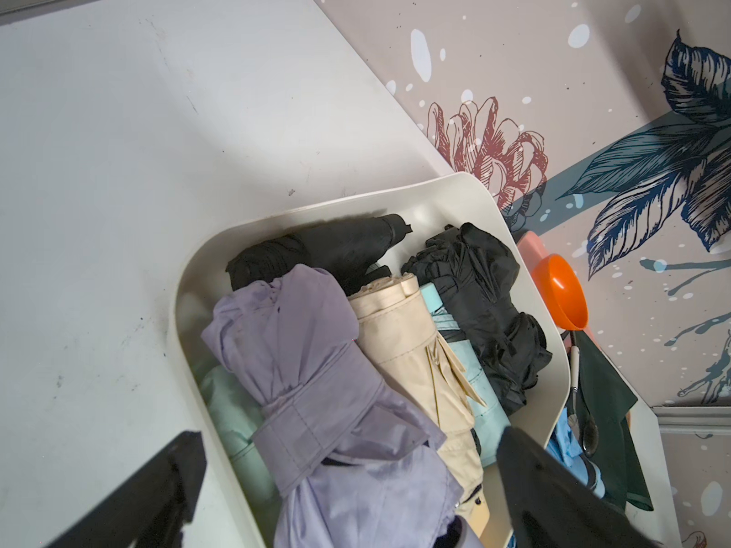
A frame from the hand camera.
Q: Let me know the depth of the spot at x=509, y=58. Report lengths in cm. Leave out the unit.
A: 44
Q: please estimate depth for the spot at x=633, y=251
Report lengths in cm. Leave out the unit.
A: 57
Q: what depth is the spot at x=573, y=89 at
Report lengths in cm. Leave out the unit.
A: 44
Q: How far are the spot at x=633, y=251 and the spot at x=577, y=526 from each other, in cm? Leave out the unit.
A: 67
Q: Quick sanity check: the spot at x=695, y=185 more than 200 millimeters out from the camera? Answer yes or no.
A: yes
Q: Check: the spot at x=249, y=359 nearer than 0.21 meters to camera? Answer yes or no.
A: yes
